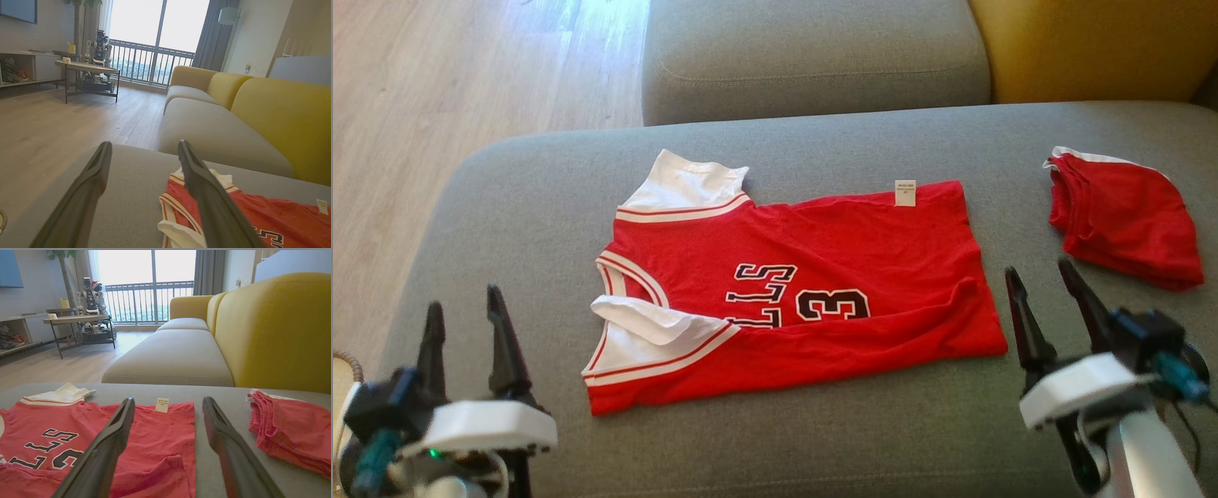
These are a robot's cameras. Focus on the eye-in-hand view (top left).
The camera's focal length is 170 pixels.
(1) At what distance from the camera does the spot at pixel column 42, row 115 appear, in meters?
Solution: Approximately 1.51m
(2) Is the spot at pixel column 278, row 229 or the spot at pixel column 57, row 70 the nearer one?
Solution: The spot at pixel column 278, row 229
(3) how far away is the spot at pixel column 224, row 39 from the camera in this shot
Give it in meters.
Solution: Approximately 3.53m
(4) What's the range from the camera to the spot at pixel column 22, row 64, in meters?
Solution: Approximately 1.92m
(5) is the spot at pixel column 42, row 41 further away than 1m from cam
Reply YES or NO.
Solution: YES
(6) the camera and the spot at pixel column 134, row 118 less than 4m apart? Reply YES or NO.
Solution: YES
